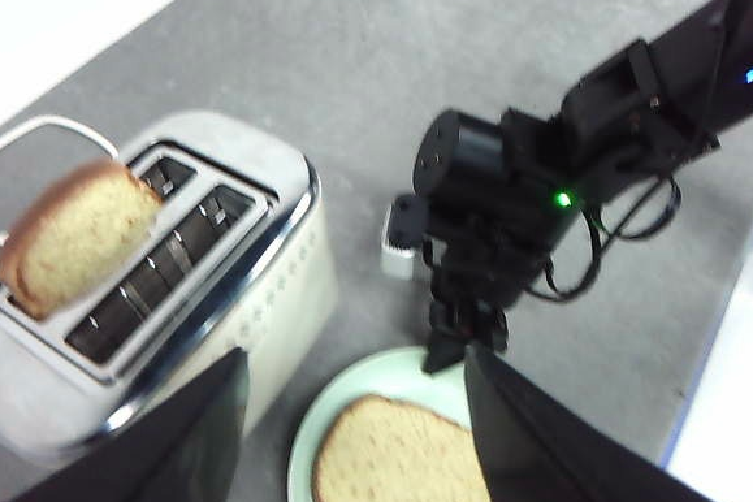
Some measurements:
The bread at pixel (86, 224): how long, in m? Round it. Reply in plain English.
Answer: The longest measurement of the bread at pixel (86, 224) is around 0.10 m.
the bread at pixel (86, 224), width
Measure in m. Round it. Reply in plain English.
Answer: The bread at pixel (86, 224) measures 0.06 m across.
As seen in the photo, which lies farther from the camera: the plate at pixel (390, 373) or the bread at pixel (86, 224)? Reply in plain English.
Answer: In this photo, of the plate at pixel (390, 373) and the bread at pixel (86, 224), the more distant one is the plate.
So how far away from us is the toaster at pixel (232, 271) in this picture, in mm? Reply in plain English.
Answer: The distance between the lens and the toaster at pixel (232, 271) is 369 mm.
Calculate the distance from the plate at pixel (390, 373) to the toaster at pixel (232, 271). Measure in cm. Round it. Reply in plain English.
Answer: The estimated distance from the toaster at pixel (232, 271) to the plate at pixel (390, 373) is 21 cm.
